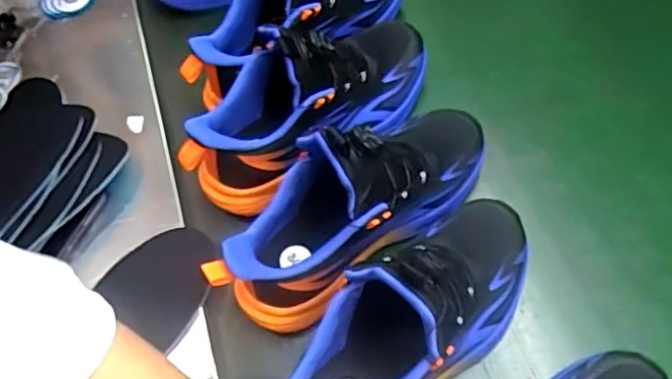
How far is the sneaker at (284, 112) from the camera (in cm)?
53.6
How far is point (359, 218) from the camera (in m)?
0.437
